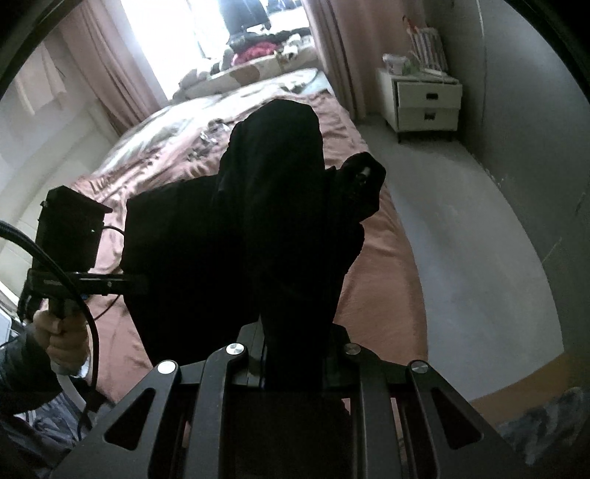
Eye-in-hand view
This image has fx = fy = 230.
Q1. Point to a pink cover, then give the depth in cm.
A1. 380,276, 31.9 centimeters

